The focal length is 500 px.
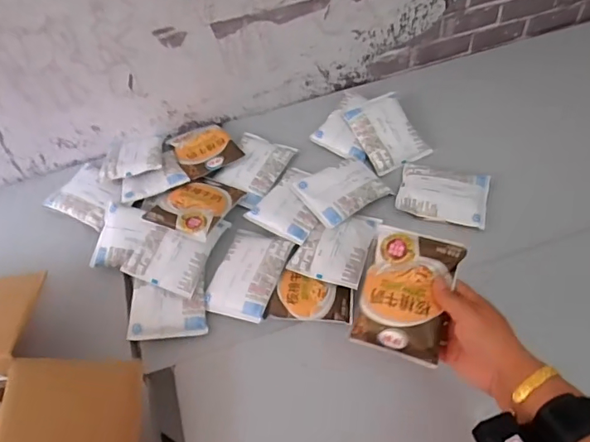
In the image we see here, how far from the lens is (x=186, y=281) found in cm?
68.9

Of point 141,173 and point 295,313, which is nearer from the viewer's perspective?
point 295,313

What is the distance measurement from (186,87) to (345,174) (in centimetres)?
28.9

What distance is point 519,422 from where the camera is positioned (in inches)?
16.34

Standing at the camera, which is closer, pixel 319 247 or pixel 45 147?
pixel 319 247

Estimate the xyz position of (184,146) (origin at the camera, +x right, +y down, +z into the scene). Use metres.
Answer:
(-0.177, -0.120, 0.824)

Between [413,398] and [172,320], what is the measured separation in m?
0.321

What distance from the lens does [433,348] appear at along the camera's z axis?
50.1 cm

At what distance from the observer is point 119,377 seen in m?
0.573

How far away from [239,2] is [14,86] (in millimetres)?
335

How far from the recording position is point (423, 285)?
517mm

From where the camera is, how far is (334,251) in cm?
69.2

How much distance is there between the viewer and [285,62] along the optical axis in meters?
0.823

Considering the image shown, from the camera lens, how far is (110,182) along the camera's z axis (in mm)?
786

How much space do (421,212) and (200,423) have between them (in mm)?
412

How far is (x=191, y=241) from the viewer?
706 mm

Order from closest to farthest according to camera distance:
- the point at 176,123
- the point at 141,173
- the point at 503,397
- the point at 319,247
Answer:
1. the point at 503,397
2. the point at 319,247
3. the point at 141,173
4. the point at 176,123

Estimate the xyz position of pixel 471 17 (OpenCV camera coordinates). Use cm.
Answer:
(30.6, -35.2, 85.3)

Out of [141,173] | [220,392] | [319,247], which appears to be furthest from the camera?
[141,173]

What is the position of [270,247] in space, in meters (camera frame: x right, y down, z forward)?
(-0.034, 0.036, 0.708)

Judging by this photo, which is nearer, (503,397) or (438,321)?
(503,397)

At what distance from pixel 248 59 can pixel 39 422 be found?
0.563 meters

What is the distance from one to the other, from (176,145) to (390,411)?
0.528 metres
